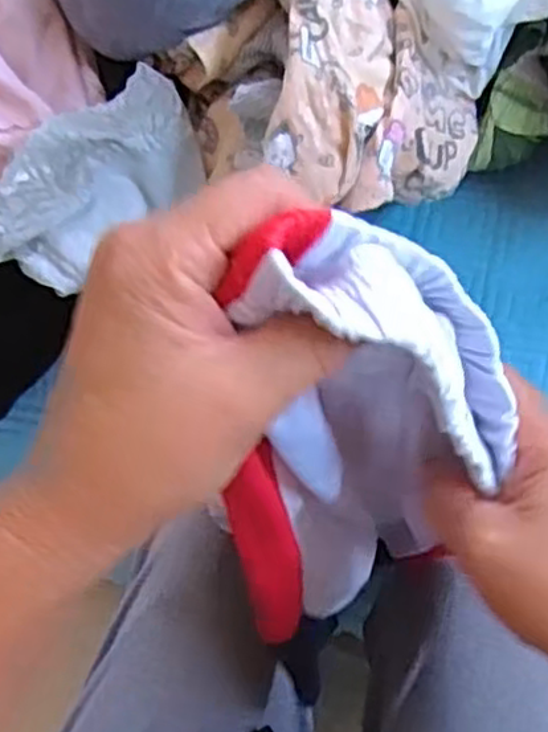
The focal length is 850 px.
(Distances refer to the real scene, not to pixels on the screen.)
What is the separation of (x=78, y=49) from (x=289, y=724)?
0.524 metres

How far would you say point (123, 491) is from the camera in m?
0.243

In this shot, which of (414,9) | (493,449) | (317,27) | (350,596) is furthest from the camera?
(414,9)

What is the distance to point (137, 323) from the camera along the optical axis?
0.783ft

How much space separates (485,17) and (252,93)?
0.554ft

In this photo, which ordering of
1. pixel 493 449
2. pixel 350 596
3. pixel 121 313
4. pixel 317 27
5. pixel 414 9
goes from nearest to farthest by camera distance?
pixel 121 313
pixel 493 449
pixel 350 596
pixel 317 27
pixel 414 9

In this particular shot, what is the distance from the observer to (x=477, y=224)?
693mm

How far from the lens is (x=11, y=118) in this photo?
0.656m

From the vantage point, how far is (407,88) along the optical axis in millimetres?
602

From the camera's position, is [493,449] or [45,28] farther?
[45,28]

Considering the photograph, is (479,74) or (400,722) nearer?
(400,722)

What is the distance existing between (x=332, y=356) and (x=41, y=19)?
1.736ft

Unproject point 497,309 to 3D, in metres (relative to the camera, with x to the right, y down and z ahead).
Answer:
(0.168, -0.043, 0.631)

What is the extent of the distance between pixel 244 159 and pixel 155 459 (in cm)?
43.4

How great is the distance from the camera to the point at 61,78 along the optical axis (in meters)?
0.687

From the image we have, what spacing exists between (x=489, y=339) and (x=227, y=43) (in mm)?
411

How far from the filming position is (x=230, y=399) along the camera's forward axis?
0.801 ft

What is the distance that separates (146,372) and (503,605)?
0.527 ft

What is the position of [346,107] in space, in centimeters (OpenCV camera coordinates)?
(4.8, -16.7, 56.0)

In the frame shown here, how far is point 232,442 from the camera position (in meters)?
0.247

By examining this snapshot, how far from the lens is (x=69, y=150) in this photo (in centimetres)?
61.6

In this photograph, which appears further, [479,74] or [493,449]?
[479,74]

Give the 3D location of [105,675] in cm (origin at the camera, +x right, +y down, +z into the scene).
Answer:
(-10.0, 18.5, 51.6)
